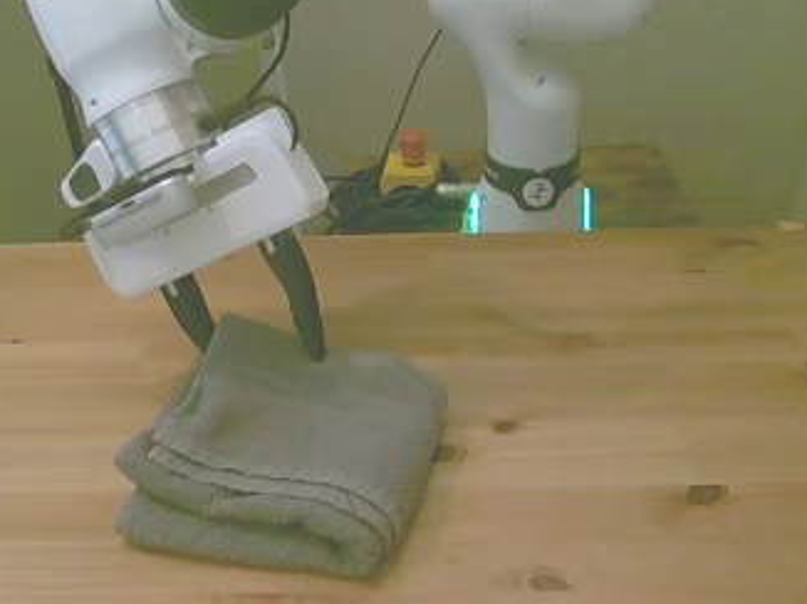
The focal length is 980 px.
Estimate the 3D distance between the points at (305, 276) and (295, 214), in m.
0.060
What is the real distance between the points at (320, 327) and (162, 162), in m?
0.167
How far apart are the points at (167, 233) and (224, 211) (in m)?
0.055
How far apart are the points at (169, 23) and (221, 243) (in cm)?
16.0
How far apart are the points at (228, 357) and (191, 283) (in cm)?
6.6
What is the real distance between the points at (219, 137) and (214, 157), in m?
0.018
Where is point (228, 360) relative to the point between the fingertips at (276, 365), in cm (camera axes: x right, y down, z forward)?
-3.9, -0.3, 1.7
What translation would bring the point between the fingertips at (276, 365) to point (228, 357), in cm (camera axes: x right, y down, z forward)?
-3.9, -0.5, 1.8
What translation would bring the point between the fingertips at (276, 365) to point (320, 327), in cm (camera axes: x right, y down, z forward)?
3.6, -2.9, -2.3
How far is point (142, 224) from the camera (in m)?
0.737
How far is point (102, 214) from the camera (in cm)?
73.5
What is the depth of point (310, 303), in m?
0.727
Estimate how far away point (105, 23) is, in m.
0.664
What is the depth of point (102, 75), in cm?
67.4
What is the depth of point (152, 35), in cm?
68.3
